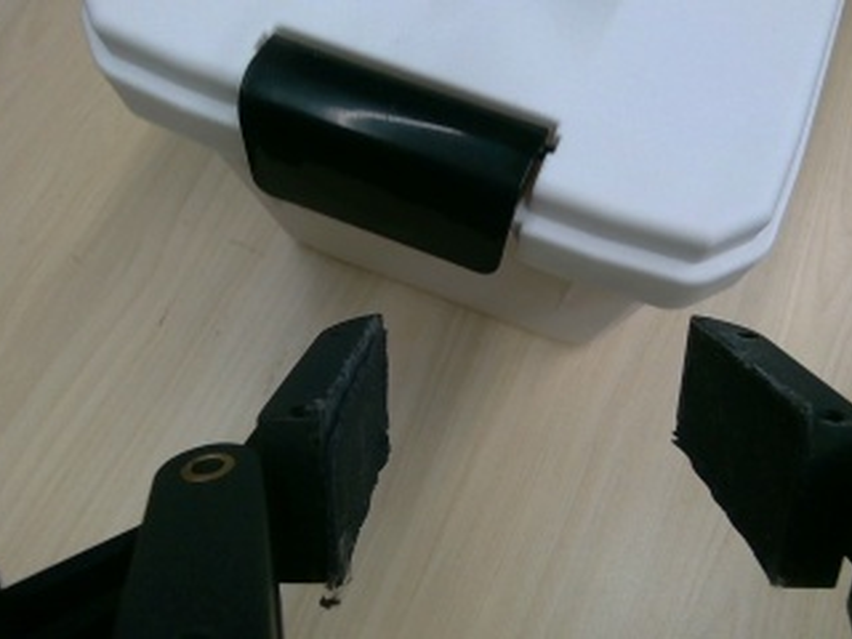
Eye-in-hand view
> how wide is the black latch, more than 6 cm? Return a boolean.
false
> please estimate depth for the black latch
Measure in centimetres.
roughly 13.0 cm
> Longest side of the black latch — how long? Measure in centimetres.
roughly 6.9 cm
